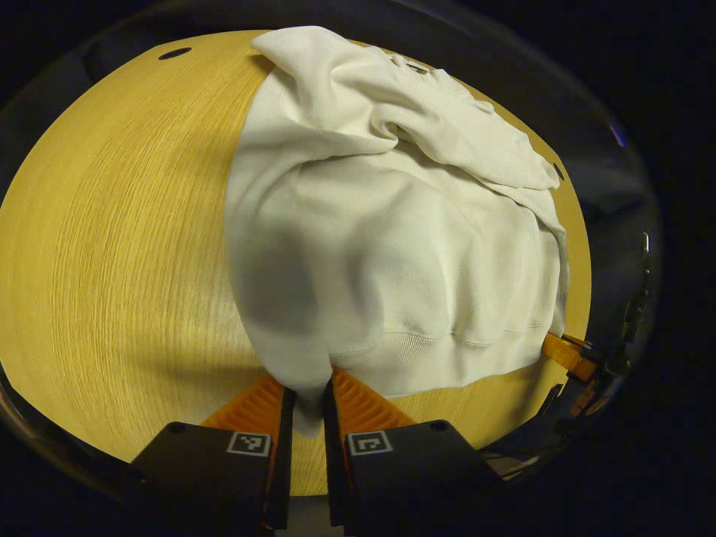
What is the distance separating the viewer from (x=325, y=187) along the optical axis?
147mm

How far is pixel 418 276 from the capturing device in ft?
0.510

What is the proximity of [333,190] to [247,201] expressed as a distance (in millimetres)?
55

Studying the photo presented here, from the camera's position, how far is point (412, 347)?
0.161m

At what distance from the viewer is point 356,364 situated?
0.478 feet

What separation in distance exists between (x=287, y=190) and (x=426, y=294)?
12.0 cm

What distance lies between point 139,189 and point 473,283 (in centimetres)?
27.5

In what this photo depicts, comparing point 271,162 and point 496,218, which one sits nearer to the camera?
point 271,162

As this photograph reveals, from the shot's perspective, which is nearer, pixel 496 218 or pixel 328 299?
pixel 328 299

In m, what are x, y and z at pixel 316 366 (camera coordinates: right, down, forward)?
(-0.021, 0.063, 0.123)

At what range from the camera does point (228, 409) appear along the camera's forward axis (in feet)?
0.244

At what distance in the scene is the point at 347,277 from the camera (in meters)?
0.145

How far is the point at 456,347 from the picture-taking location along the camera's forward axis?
181 millimetres

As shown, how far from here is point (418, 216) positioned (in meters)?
0.157

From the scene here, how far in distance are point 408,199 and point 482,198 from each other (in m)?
0.103

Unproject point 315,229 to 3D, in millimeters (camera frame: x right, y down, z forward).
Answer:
(-26, -28, 143)

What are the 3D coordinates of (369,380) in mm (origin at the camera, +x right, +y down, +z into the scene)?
(11, 89, 152)

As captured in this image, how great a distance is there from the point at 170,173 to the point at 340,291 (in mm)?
158

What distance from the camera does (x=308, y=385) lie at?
4.52 inches

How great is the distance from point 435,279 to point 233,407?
0.487 ft
